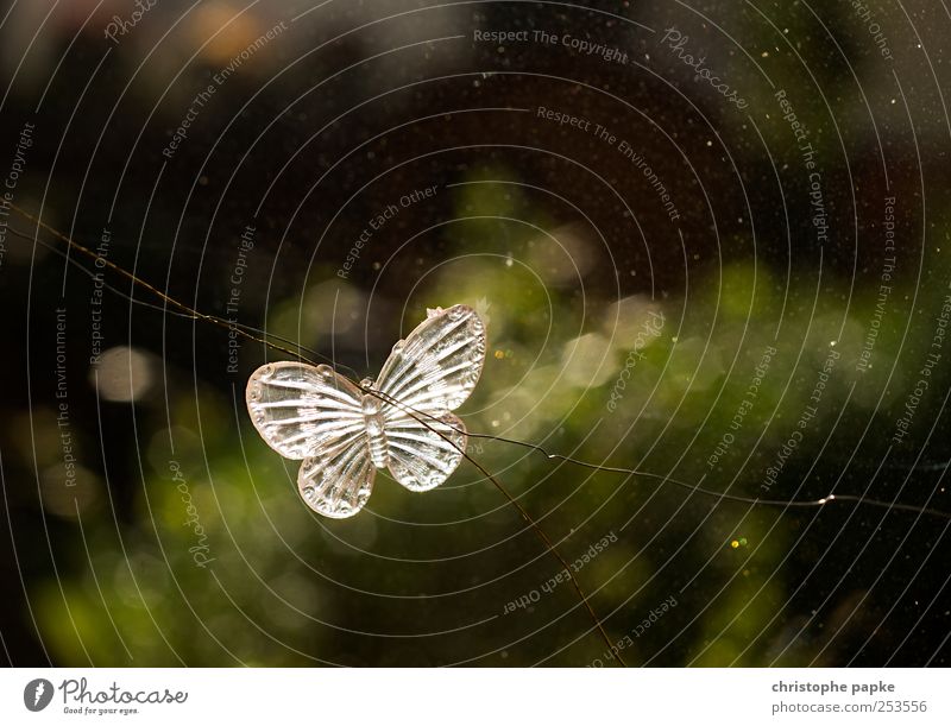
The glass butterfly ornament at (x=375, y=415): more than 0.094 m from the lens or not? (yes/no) yes
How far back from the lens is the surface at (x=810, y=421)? The camera is 0.217 m from the surface at (x=810, y=421).
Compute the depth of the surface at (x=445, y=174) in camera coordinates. Around 0.206 m.
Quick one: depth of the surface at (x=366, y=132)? About 0.204 m.
